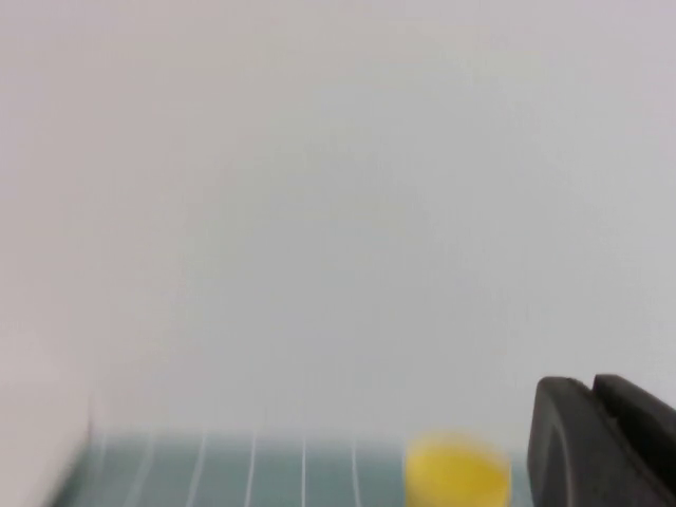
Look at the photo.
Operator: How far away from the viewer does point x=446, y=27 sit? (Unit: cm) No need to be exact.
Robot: The depth is 56cm.
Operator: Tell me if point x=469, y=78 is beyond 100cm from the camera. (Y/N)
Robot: N
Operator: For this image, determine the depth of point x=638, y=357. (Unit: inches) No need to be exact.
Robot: Its depth is about 25in.
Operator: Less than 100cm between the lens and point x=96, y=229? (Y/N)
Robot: Y
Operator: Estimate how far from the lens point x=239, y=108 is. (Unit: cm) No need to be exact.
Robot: Approximately 58cm.
